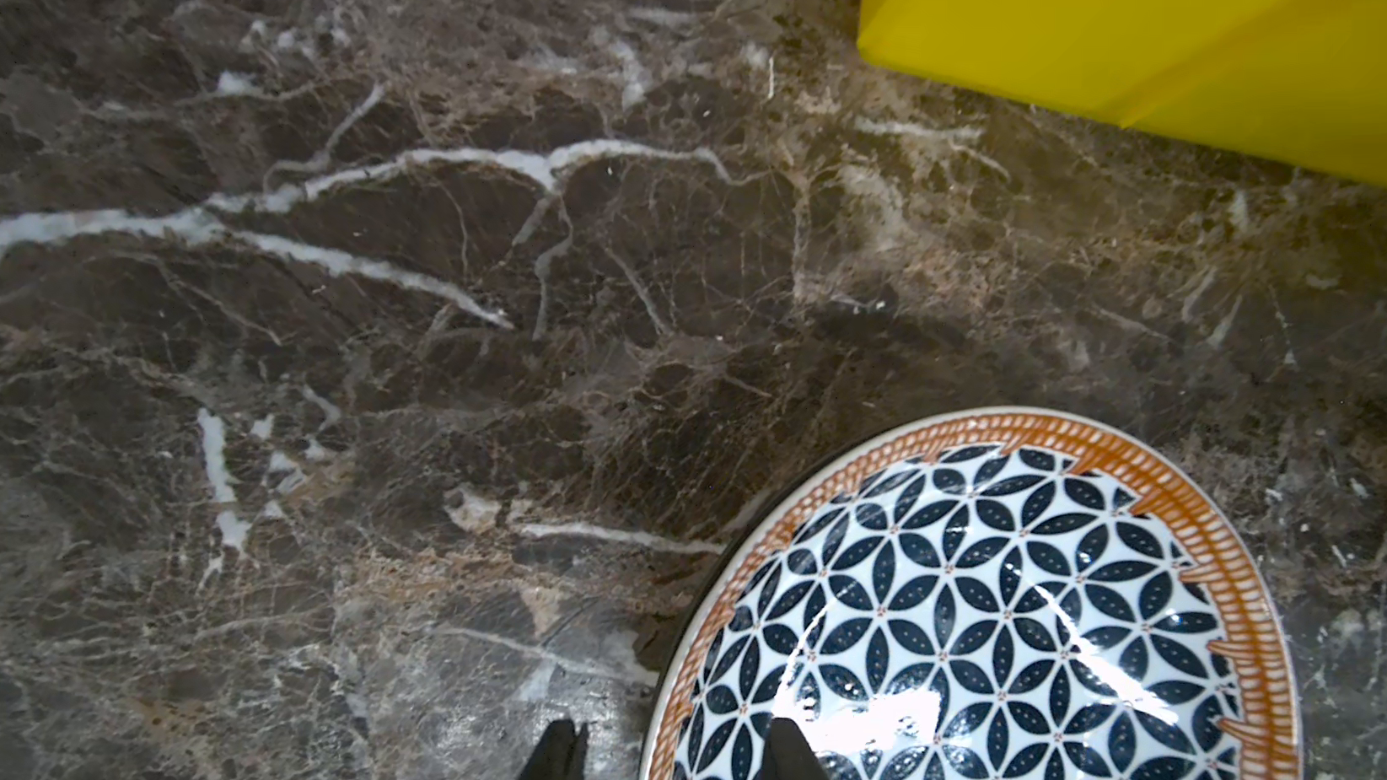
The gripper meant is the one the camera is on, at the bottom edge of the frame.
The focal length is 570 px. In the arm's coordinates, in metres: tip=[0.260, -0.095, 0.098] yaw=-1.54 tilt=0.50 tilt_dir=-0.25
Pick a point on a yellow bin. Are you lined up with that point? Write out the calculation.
Yellow bin: at (1298, 44)
Going straight down, the gripper lands at: (623, 603)
Offset right in the image ≈ 0.181 m
Offset up in the image ≈ 0.151 m
Image right, in the arm's axes = (cos(yaw), sin(yaw)) = (cos(-1.54), sin(-1.54)) = (0.031, -1.000)
Image up, in the arm's axes = (-sin(yaw), cos(yaw)) = (1.000, 0.031)
Move = offset right × image right + offset up × image up = 0.181 × (0.031, -1.000) + 0.151 × (1.000, 0.031) = (0.157, -0.176) m
Target = tip + move = (0.260, -0.095) + (0.157, -0.176) = (0.417, -0.271) m
Length of the move = √(0.157² + (-0.176)²) = 0.236 m
Lined up (within 0.02 m)? 0.236 ≥ 0.02, so no
